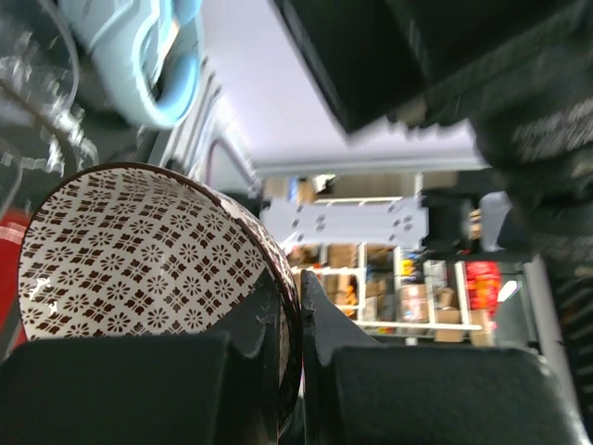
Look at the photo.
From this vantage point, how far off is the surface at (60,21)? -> approximately 33.6cm
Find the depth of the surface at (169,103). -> approximately 45.5cm
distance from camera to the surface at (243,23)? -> approximately 54.1cm
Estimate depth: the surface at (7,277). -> approximately 28.0cm
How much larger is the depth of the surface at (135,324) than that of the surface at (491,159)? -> approximately 3.7cm
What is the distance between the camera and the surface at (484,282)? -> approximately 330.0cm
